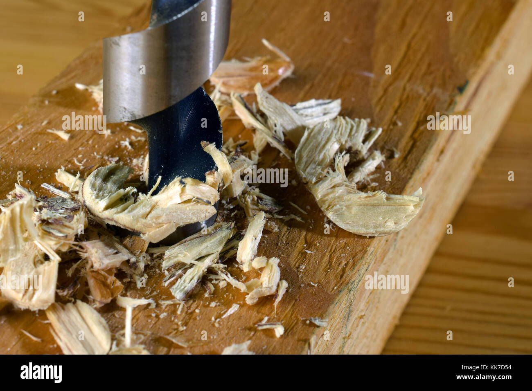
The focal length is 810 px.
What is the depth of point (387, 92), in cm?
17.3
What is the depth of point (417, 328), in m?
0.17
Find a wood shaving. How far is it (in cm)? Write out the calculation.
Pixel: (146, 206)
Endpoints: (81, 195), (215, 211)
Apparent size = sqrt((215 - 81)^2 + (211 - 195)^2) = 135 px
Actual size: about 2.2 cm
Depth = focal length * actual size / apparent size = 810 * 2.2 / 135 = 13.2 cm
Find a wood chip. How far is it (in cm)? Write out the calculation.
Pixel: (79, 329)
Endpoints: (47, 308), (109, 348)
Apparent size = sqrt((109 - 47)^2 + (348 - 308)^2) = 74 px
Actual size: about 1.1 cm
Depth = focal length * actual size / apparent size = 810 * 1.1 / 74 = 12.0 cm
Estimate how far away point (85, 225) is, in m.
0.13
